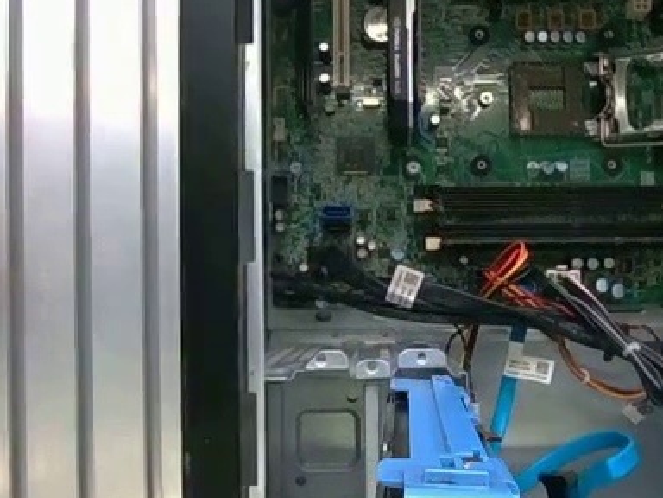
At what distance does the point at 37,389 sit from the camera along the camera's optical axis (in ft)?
1.37

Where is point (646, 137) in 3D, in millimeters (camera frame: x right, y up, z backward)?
(180, 64, -378)

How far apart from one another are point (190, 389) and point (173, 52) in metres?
0.26

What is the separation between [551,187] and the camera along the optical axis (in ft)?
1.24

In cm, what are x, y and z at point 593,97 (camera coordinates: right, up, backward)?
(15.0, 8.7, -38.3)

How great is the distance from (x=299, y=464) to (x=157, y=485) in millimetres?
86

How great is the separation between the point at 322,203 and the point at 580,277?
15.1 cm

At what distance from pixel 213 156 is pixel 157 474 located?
0.812ft

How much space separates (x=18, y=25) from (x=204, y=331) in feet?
0.95

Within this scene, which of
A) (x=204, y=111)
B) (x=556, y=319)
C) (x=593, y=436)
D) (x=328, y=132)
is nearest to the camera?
(x=204, y=111)

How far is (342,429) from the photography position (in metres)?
0.40

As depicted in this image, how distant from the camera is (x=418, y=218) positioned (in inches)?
14.78

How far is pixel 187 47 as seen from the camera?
238 mm

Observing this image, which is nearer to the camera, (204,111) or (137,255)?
(204,111)

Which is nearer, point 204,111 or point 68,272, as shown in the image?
point 204,111

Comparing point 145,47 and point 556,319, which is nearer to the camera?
point 556,319

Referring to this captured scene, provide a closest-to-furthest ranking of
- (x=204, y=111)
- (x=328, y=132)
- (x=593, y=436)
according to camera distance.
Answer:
1. (x=204, y=111)
2. (x=593, y=436)
3. (x=328, y=132)

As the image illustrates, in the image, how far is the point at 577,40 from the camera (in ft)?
1.25

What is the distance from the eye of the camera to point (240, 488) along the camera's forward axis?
232 mm

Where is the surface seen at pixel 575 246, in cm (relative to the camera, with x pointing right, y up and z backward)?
(13.6, 0.1, -37.2)

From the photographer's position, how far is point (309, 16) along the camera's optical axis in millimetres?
392

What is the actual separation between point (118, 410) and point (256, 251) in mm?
221

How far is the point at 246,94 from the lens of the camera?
0.24 metres
